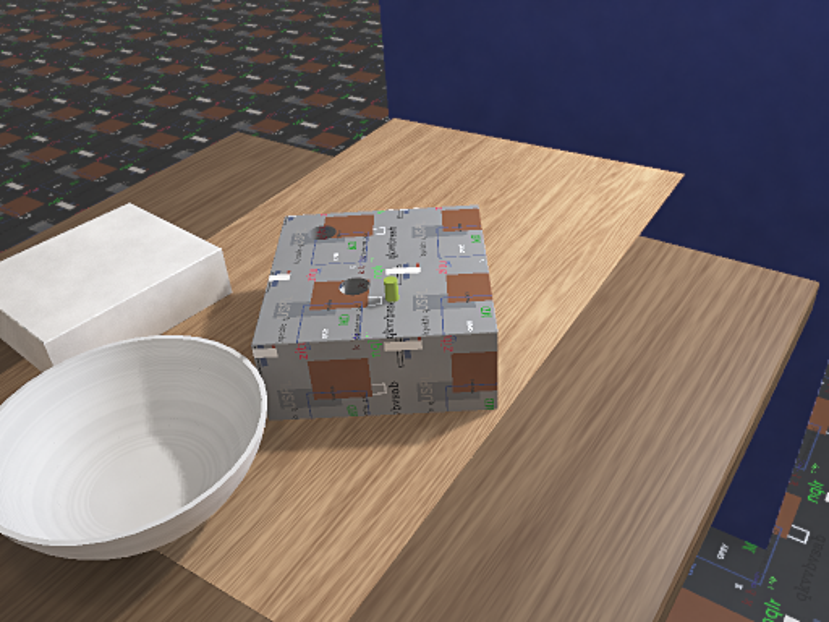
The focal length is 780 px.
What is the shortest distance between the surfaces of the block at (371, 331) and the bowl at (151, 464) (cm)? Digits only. 0.4
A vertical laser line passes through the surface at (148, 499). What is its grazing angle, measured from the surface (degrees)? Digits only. 90
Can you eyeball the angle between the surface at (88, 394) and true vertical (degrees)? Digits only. 30
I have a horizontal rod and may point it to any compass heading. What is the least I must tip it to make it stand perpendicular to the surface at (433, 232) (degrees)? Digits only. 90
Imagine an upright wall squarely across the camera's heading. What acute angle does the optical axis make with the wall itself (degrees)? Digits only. 54
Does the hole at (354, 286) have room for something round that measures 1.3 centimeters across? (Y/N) Y
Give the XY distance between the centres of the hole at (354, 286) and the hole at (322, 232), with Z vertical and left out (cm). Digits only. 7.6
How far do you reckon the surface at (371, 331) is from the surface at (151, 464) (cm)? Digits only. 15.3
